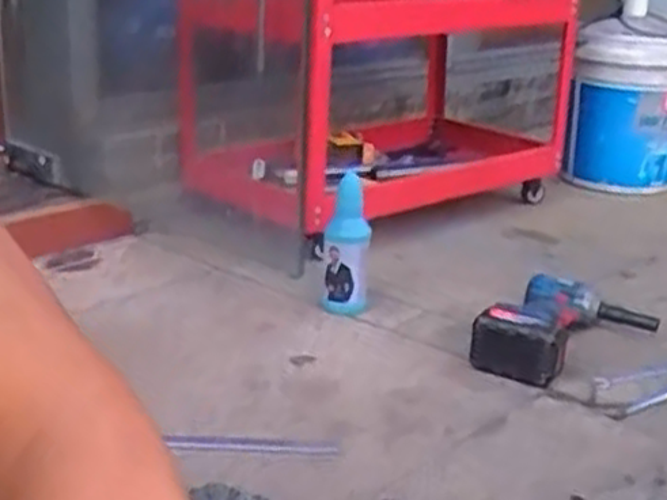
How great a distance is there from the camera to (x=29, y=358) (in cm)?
32.4

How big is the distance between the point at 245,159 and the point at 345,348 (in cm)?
49.2

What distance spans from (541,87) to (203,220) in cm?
111.9

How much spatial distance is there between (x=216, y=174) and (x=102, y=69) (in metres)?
0.254

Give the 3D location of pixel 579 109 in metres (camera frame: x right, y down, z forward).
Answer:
(0.512, -0.293, 1.976)

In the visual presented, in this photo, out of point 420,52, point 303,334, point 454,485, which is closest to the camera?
point 454,485

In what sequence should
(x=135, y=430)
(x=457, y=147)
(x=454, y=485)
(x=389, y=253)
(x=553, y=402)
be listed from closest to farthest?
(x=135, y=430) < (x=454, y=485) < (x=553, y=402) < (x=389, y=253) < (x=457, y=147)

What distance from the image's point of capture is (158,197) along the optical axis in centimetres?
161.9

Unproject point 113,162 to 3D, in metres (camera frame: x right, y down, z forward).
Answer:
(-0.374, -0.149, 1.622)

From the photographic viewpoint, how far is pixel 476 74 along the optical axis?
225.2cm

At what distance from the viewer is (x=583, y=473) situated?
3.309 ft

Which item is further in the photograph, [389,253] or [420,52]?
[420,52]

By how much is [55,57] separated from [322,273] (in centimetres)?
61.9

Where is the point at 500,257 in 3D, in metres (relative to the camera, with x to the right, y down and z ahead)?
(0.285, 0.013, 1.620)

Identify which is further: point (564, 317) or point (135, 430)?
point (564, 317)

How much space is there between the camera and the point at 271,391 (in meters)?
1.158

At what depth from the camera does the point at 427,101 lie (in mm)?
2093

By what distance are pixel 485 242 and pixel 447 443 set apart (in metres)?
0.690

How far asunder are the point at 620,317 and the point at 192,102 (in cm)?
84.0

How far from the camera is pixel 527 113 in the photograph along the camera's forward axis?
2.429 m

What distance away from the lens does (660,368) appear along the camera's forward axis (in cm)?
121.8

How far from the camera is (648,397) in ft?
3.749

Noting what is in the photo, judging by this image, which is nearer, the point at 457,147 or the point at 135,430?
the point at 135,430
